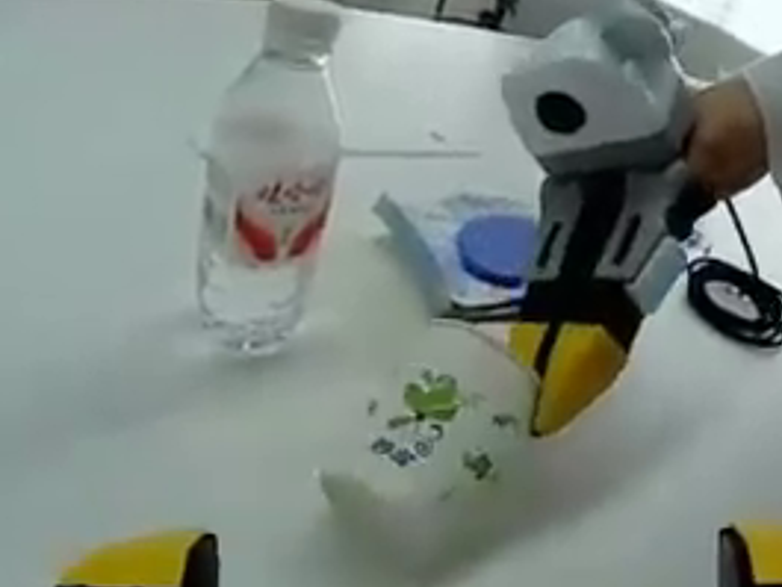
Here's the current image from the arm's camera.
The estimated depth of the blue disc at (494, 243) from the camera is 0.464 meters.
Side to side, the width of the paper cup at (441, 435) is about 0.061 meters.
The paper cup at (441, 435) has a depth from the camera of 0.224 meters.
A string stretched from the blue disc at (494, 243) to the paper cup at (441, 435) would measure 0.255 meters.
